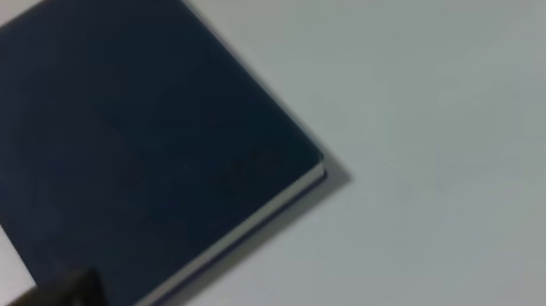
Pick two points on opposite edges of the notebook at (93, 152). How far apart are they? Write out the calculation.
True size ≈ 16.0 cm
Endpoints: (1, 225), (227, 49)
Size in pixels = √((227 − 1)² + (225 − 49)²) = 286 px
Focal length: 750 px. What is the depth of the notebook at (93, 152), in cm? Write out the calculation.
Distance = focal length × true size / size in pixels = 750 × 16.0 / 286 = 42.0 cm
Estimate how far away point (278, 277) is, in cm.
40.9
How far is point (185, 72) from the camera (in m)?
0.458
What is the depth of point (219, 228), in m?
0.404
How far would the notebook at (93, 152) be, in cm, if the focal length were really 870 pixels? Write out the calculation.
Distance = focal length × true size / size in pixels = 870 × 16.0 / 286 = 48.7 cm
